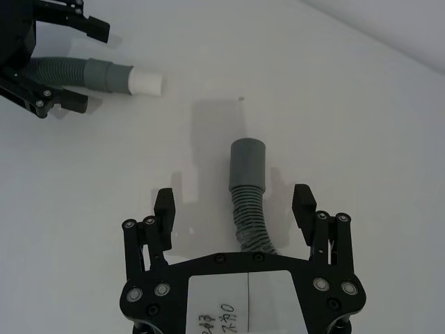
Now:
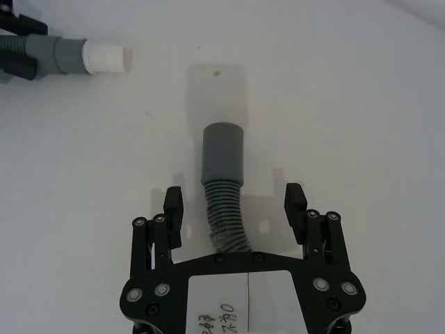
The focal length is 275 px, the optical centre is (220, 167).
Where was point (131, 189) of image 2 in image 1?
hidden
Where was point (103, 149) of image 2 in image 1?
[139, 159]
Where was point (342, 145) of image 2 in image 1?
[349, 164]
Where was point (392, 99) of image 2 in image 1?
[392, 126]
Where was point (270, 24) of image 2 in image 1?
[287, 61]
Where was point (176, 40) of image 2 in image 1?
[207, 70]
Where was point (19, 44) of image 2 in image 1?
[79, 66]
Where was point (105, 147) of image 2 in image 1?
[141, 157]
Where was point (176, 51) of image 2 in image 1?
[206, 79]
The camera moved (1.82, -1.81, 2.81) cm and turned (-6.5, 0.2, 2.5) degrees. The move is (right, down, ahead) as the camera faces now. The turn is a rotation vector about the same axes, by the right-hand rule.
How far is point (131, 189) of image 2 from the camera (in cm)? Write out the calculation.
Match in image 1: hidden, so can't triangulate
Depth by eye: about 21.2 cm
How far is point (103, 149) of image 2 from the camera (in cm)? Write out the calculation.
Match in image 1: (139, 159)
Lens distortion: small
Corrected for the turn = (139, 159) rotated by (6.5, -0.2, -2.5) degrees = (136, 131)
Disparity in x = 136 - 103 = 33 px
Pixels from centre = 136 - 220 = -84 px
Depth = (focal length * move right - pixels from centre * move ahead) / disparity = (275 * 1.82 - (-84) * 2.81) / 33 = (500.5 - (-236.04)) / 33 = 736.54 / 33 = 22.3 cm
